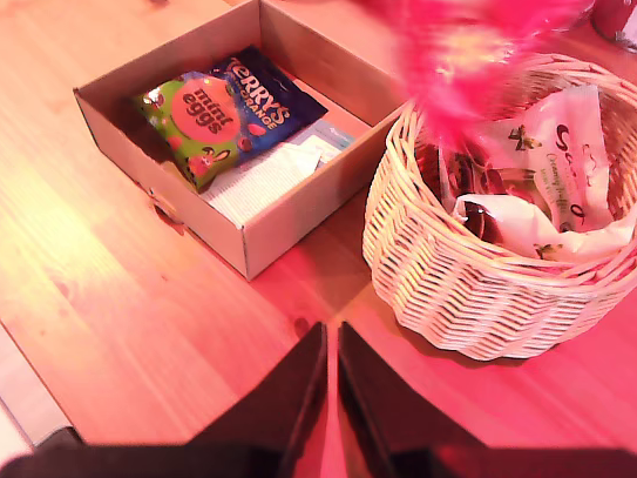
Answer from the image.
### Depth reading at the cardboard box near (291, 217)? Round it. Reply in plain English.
The cardboard box near (291, 217) lies at roughly 38 centimeters from the camera.

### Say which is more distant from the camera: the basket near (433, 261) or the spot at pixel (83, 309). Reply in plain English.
Seen from the camera, of the basket near (433, 261) and the spot at pixel (83, 309) the further one is the spot at pixel (83, 309).

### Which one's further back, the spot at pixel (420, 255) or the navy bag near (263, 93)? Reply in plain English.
For the spot at pixel (420, 255) versus the navy bag near (263, 93), the deeper object is the navy bag near (263, 93).

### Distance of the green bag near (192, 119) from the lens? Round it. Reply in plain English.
The photo places the green bag near (192, 119) at a depth of 45 centimeters.

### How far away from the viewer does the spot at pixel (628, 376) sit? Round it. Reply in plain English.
The camera sees the spot at pixel (628, 376) at a depth of 37 centimeters.

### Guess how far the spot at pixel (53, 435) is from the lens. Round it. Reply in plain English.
The camera sees the spot at pixel (53, 435) at a depth of 34 centimeters.

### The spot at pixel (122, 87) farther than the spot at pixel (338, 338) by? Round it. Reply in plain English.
The extra depth of the spot at pixel (122, 87) over the spot at pixel (338, 338) is 33 centimeters.

